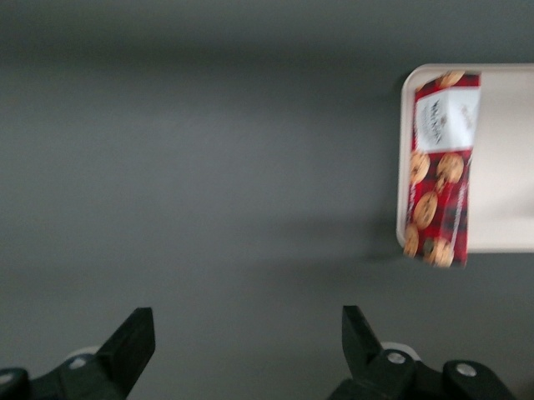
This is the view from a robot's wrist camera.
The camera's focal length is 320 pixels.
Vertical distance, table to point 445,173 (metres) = 0.060
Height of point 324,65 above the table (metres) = 0.000
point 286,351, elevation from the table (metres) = 0.000
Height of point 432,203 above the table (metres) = 0.050
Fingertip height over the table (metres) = 0.318
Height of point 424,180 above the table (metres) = 0.030
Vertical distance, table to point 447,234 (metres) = 0.076
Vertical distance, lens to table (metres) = 0.475
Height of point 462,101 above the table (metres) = 0.083
